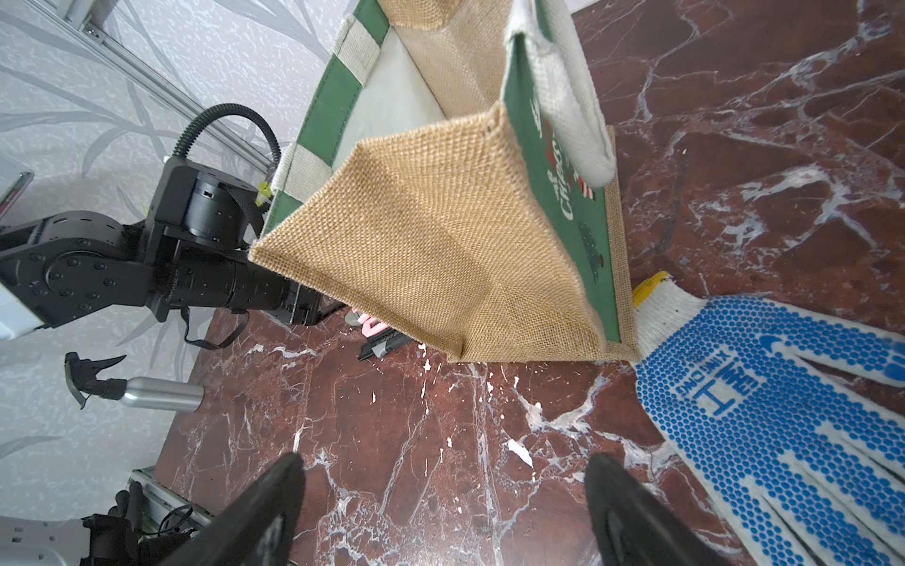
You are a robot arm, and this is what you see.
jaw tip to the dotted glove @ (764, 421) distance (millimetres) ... 253
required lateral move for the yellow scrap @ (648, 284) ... right
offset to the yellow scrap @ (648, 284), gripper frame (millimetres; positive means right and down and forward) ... [182, 37, 191]
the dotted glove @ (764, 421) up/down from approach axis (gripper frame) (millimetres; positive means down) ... 86
